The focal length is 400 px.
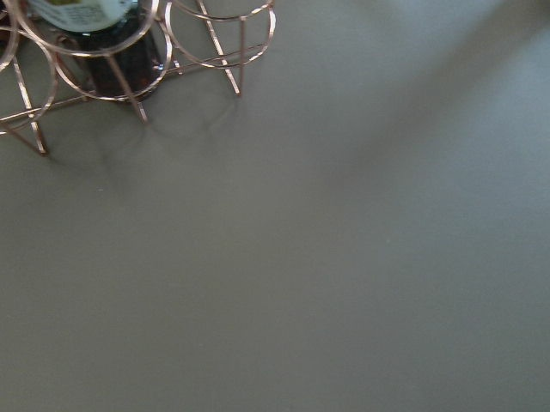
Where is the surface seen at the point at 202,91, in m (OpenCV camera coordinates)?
(-0.067, -0.108, 0.367)

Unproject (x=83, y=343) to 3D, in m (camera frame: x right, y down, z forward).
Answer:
(-0.150, 0.106, 0.313)

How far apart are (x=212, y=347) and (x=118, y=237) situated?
120 mm

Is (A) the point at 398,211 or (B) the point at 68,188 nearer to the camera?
(B) the point at 68,188

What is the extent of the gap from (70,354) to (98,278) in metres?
0.060

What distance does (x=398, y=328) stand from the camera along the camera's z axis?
35.3 centimetres

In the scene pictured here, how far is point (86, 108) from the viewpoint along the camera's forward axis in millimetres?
349

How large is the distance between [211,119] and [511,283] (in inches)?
12.57

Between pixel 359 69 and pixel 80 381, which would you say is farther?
pixel 359 69

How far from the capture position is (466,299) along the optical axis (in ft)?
1.203

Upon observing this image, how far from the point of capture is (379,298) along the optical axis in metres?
0.355

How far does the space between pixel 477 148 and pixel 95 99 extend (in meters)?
0.363

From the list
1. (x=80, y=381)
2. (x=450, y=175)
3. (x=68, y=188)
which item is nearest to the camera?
(x=80, y=381)

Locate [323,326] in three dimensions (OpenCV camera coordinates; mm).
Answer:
(41, 102, 343)

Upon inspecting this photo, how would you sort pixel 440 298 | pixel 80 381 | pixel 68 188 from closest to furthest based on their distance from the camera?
pixel 80 381 < pixel 68 188 < pixel 440 298

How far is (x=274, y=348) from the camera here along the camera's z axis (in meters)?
0.333

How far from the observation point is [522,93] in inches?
16.42

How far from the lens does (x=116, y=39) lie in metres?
0.287

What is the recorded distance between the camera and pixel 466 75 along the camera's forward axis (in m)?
0.411

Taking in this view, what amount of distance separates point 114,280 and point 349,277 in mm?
198

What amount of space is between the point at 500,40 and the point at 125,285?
44.8cm

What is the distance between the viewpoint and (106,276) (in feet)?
1.066
